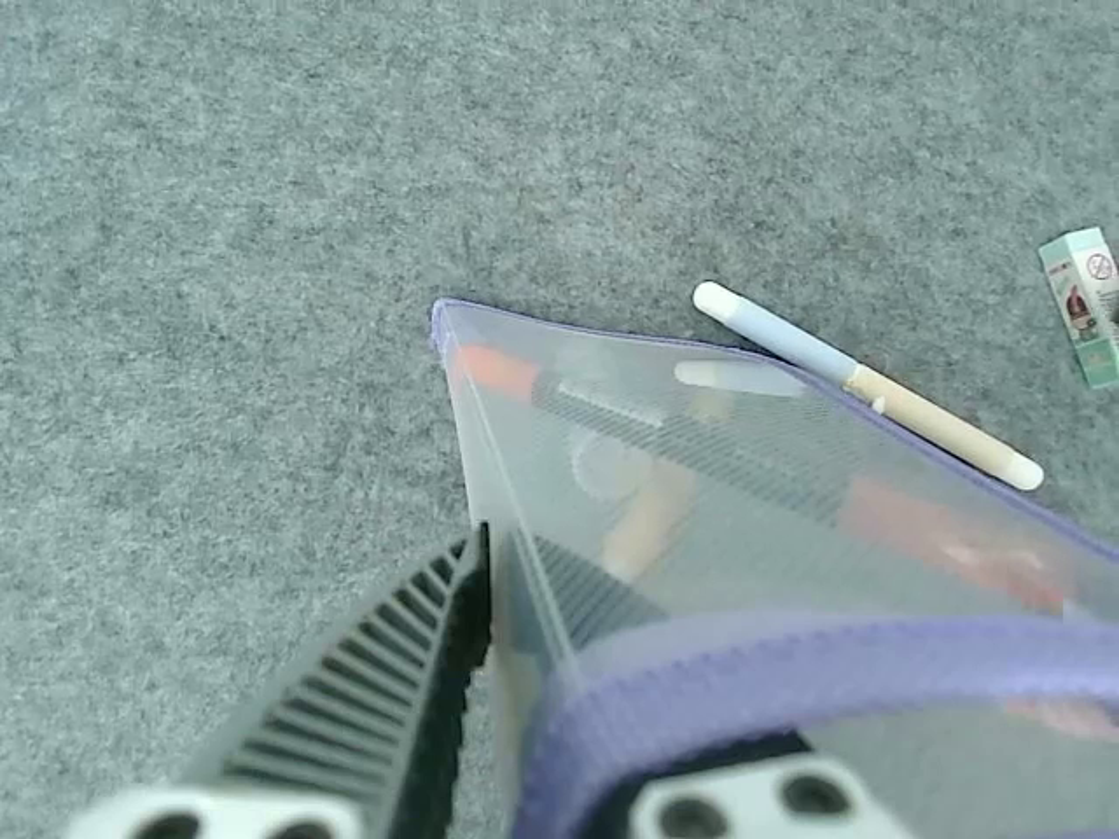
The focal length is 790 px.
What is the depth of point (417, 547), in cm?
26.3
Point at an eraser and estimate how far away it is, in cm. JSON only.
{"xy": [1084, 301], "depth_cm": 29.6}
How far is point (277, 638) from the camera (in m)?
0.25
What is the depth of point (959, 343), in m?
0.30
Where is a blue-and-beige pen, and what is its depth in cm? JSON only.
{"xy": [868, 387], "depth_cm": 28.1}
